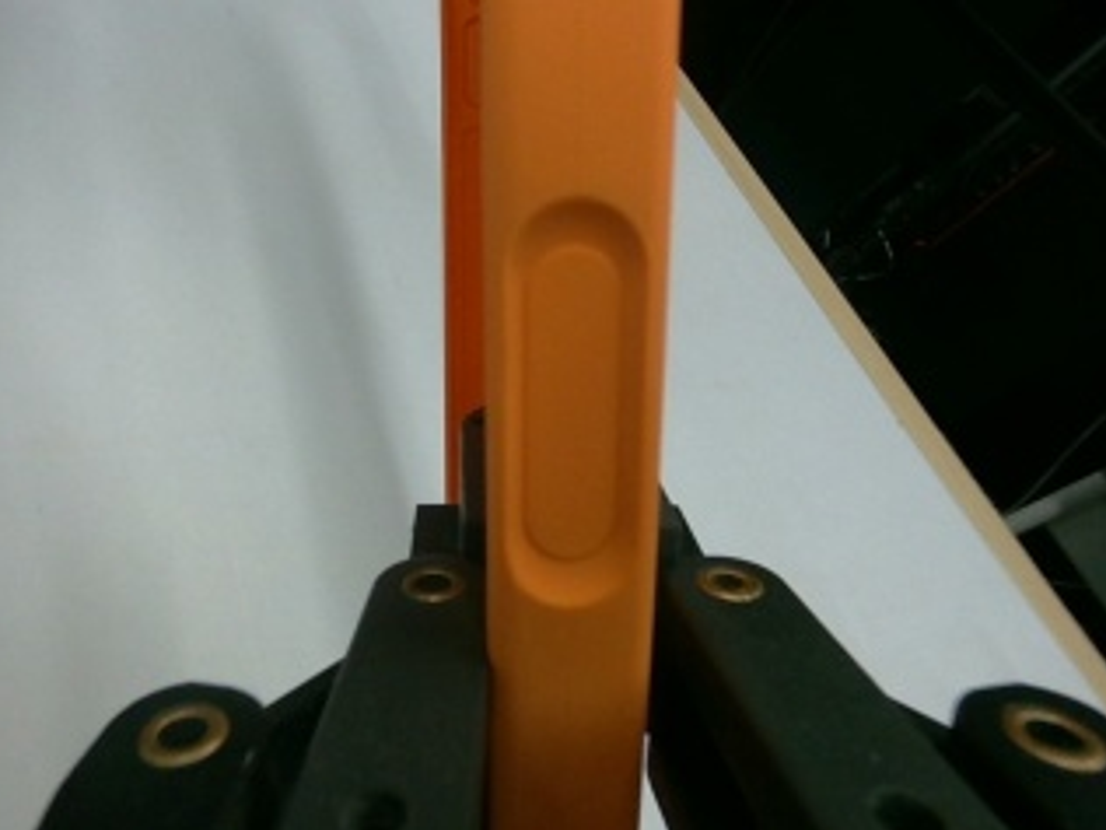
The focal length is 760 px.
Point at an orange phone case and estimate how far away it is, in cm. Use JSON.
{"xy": [575, 54], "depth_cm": 5.0}
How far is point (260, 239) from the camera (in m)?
0.25
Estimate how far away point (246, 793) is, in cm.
5.4
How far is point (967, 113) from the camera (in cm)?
169.0
